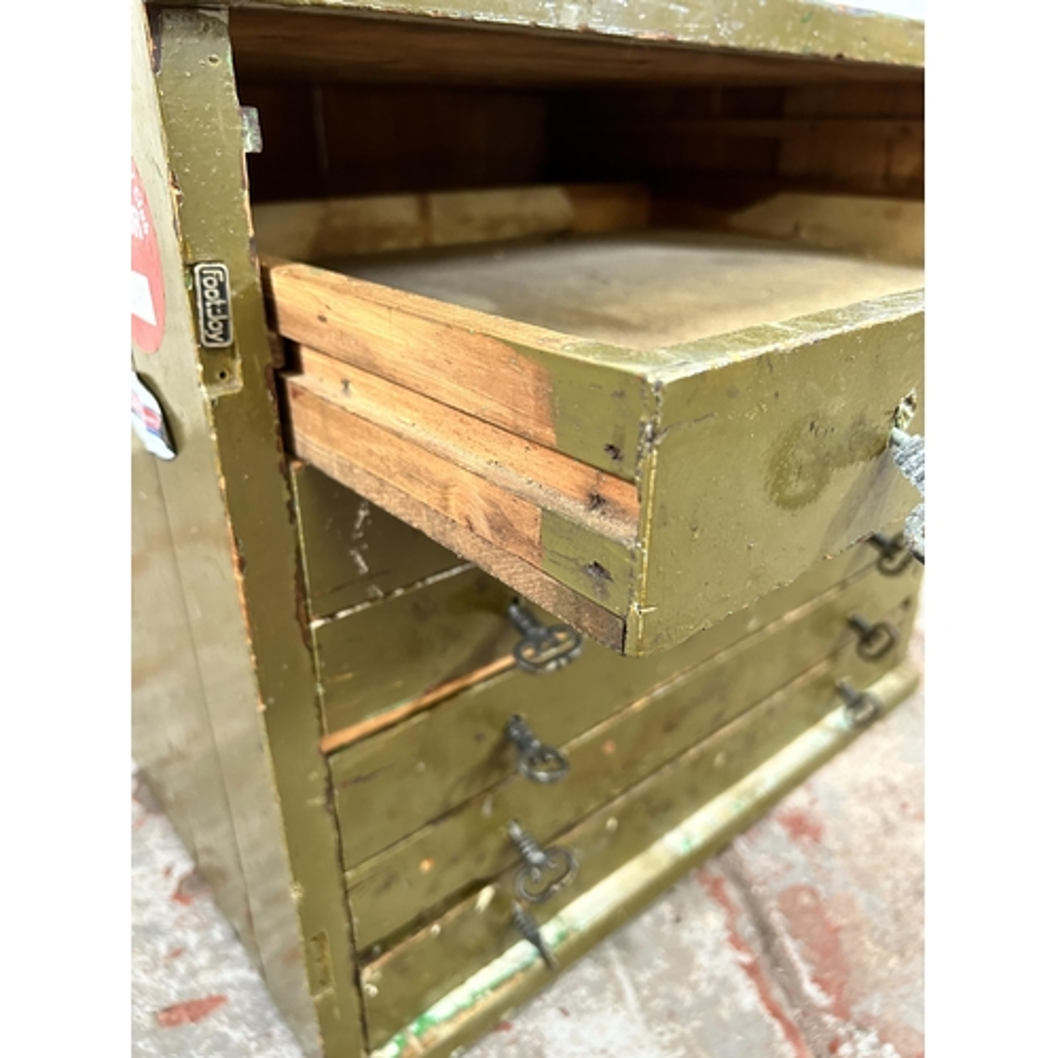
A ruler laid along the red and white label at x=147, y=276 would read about 9 centimeters.
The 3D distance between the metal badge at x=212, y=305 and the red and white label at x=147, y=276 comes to 5 centimeters.
